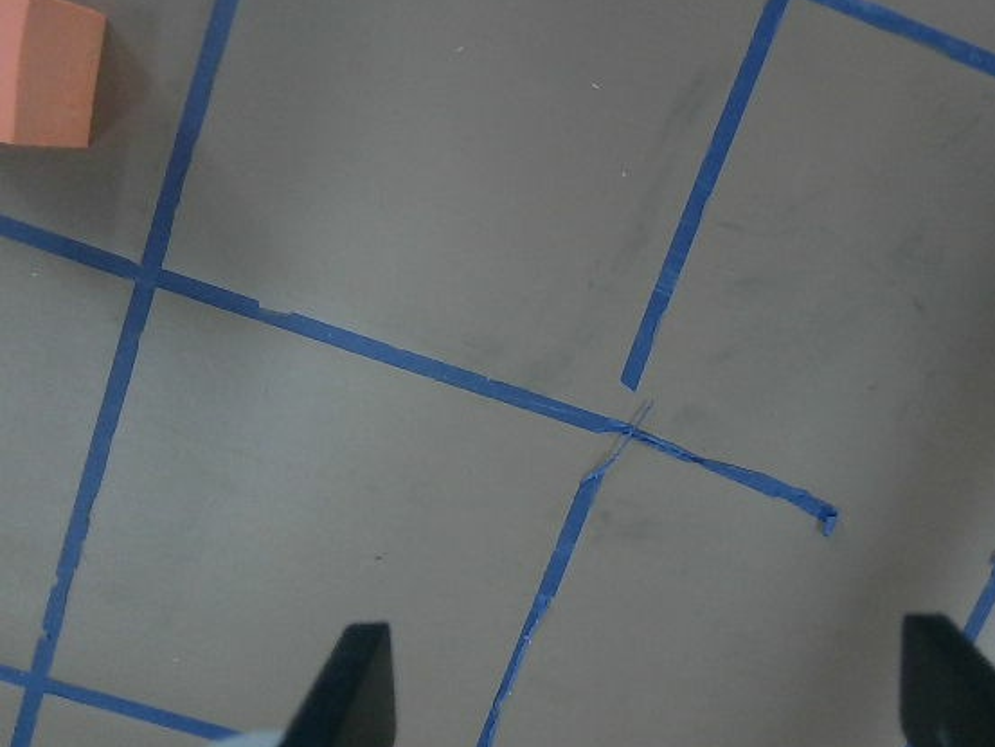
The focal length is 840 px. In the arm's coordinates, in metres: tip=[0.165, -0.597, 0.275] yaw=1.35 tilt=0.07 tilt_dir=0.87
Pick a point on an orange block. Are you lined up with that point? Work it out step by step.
Orange block: at (49, 36)
Going straight down, the gripper lands at: (572, 377)
Error right in the image ≈ -0.217 m
Error up in the image ≈ 0.163 m
Image right, in the arm's axes = (cos(yaw), sin(yaw)) = (cos(1.35), sin(1.35)) = (0.219, 0.976)
Image up, in the arm's axes = (-sin(yaw), cos(yaw)) = (-0.976, 0.219)
Move = error right × image right + error up × image up = -0.217 × (0.219, 0.976) + 0.163 × (-0.976, 0.219) = (-0.207, -0.176) m
New position = tip + move = (0.165, -0.597) + (-0.207, -0.176) = (-0.042, -0.773) m
Length of the move = √((-0.207)² + (-0.176)²) = 0.272 m
Lined up (within 0.02 m)? 0.272 ≥ 0.02, so no
